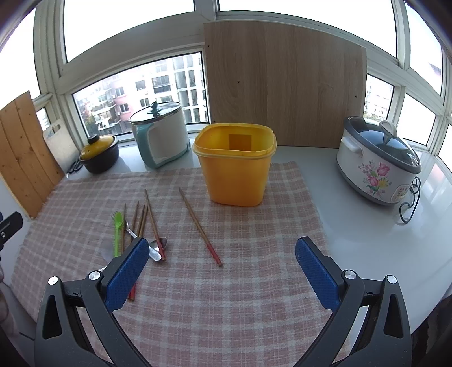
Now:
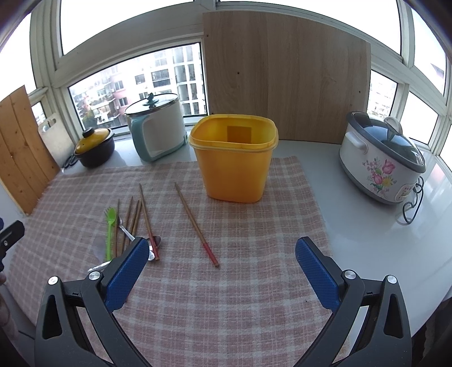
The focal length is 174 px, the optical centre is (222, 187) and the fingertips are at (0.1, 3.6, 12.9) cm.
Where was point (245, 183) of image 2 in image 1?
[246, 188]
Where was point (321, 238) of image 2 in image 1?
[319, 239]
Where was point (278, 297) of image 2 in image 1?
[278, 293]
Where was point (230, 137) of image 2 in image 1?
[231, 145]
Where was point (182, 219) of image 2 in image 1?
[187, 222]
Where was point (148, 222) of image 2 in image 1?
[154, 225]
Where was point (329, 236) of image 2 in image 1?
[327, 237]
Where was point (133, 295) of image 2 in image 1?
[141, 294]
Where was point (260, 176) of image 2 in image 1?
[260, 181]
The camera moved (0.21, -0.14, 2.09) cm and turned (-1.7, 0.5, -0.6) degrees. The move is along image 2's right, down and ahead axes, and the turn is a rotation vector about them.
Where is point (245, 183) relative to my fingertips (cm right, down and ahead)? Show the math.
Match in image 1: (246, 188)
Lens distortion: small
Corrected for the turn = (246, 188) rotated by (1.7, -0.5, 0.6) degrees = (244, 183)
Parallax in x = 244 - 245 = -1 px, too small to triangulate
Depth: about 29.7 cm
Right of the camera = (x - centre x) * depth / focal length = (245 - 222) * 29.7 / 174 = 3.9 cm
Down from the camera = (y - centre y) * depth / focal length = (183 - 187) * 29.7 / 174 = -0.7 cm
From the fingertips = (right, down, depth) - fingertips = (3.9, -0.7, 29.7) - (0.1, 3.6, 12.9) = (3.8, -4.3, 16.8) cm
Between the fingers? no
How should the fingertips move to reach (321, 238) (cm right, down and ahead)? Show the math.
Match in image 1: (319, 239)
Lens distortion: too large to triangulate
Depth: about 26.4 cm
Right of the camera: about 17.5 cm
Down from the camera: about 9.1 cm
From the fingertips = (right, down, depth) - fingertips = (17.5, 9.1, 26.4) - (0.1, 3.6, 12.9) = (17.4, 5.5, 13.5) cm
Between the fingers? no
